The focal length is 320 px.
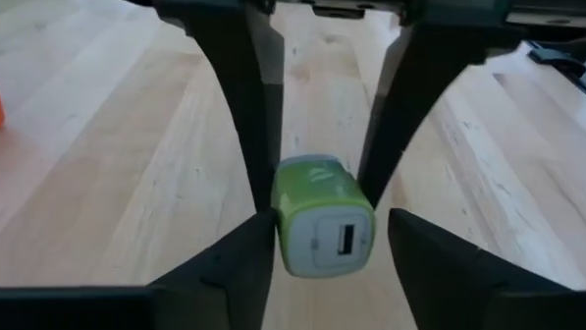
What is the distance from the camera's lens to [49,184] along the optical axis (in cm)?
16.4

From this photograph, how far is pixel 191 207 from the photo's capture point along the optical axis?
16.2 centimetres

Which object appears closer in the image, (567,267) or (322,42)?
(567,267)

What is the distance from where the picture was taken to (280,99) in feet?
0.375

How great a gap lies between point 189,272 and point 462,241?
0.065 metres

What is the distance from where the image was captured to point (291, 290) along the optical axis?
0.450 feet

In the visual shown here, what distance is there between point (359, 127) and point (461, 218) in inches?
3.53

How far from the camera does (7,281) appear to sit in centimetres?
12.9

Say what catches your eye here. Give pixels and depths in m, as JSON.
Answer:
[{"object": "green plug-in charger cube", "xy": [319, 214], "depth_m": 0.086}]

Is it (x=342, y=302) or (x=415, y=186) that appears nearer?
(x=342, y=302)

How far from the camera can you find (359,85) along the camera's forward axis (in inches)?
10.50

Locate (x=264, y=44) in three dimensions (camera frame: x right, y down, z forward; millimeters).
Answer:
(-9, -38, 99)

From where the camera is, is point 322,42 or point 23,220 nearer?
point 23,220

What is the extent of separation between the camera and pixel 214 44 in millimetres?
88

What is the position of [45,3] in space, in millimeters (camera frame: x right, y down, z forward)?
(-243, -158, 315)

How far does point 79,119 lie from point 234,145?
0.099 metres

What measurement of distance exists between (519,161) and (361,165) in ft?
0.574

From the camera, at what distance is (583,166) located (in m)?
0.220
